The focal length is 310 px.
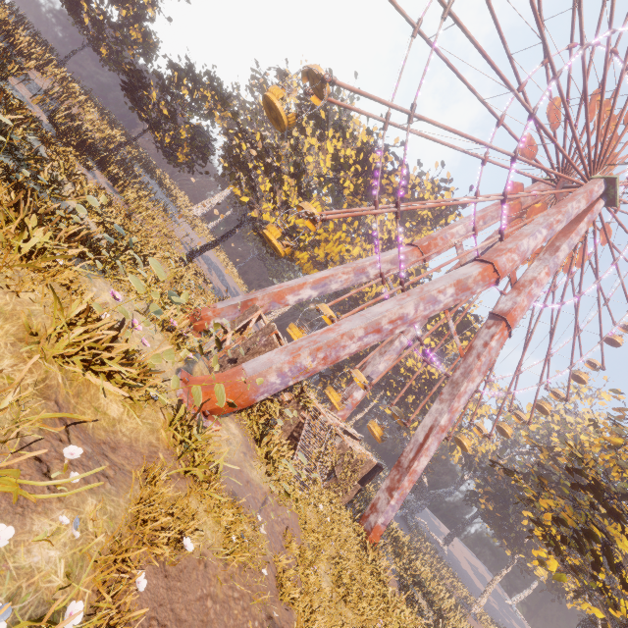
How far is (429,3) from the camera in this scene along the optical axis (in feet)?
50.6

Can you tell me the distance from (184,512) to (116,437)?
88.6 inches

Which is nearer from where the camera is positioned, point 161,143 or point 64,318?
point 64,318

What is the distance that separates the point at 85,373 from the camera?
6109 millimetres

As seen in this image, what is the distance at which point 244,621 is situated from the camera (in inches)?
240

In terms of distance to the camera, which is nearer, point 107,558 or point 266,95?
point 107,558

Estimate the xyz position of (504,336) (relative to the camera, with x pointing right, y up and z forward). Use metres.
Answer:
(11.76, -1.36, 19.34)

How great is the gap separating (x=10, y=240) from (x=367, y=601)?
58.3ft

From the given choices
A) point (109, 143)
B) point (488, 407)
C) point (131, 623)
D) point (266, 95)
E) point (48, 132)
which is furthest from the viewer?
point (488, 407)

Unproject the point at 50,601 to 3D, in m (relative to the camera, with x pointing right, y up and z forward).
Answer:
(-2.85, -3.11, 3.39)

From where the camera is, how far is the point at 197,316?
61.1 ft

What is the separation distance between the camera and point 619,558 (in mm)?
12008

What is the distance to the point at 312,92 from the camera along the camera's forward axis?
575 inches

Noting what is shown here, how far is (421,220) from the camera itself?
169 ft

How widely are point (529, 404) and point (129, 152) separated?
7235 centimetres

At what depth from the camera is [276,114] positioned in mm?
13250

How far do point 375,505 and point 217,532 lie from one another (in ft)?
51.9

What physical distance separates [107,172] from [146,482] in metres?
25.7

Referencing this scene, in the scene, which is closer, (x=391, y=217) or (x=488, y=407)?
(x=391, y=217)

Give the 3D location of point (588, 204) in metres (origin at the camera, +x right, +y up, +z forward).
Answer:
(17.78, 7.09, 20.36)

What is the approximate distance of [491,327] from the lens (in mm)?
19625

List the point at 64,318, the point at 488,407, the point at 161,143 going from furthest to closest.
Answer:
the point at 488,407 > the point at 161,143 > the point at 64,318

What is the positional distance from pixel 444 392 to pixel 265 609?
1604 centimetres
